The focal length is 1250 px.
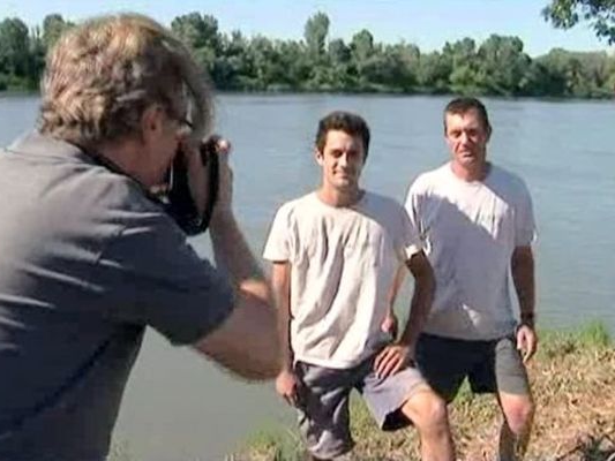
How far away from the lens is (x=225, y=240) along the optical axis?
1.95 m

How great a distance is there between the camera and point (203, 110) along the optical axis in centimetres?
178

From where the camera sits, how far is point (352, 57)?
60897 mm

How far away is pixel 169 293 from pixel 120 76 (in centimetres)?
29

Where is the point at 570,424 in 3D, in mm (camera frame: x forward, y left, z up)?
(6626, -1391, -1028)

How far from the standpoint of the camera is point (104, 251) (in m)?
1.59

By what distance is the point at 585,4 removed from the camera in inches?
306

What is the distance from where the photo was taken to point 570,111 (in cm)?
6055

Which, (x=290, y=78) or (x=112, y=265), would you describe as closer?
(x=112, y=265)

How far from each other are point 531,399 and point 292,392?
1.01 m

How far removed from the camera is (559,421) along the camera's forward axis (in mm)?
6711

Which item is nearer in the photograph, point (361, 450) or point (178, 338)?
point (178, 338)

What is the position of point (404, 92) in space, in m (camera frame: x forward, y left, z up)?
(62.33, -4.83, 6.87)

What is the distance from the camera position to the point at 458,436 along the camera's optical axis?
6617 millimetres

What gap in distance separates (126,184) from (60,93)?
0.17 metres

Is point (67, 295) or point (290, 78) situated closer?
point (67, 295)

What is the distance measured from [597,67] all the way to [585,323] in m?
50.2

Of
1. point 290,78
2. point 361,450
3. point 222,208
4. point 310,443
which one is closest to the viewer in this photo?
point 222,208

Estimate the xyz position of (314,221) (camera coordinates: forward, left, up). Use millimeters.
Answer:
(4344, -24, 30)

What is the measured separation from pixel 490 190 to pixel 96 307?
3299 millimetres

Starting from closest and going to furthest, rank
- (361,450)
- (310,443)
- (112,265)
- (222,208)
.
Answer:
1. (112,265)
2. (222,208)
3. (310,443)
4. (361,450)

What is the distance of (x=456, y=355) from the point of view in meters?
4.85

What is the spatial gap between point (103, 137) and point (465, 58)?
5758 cm
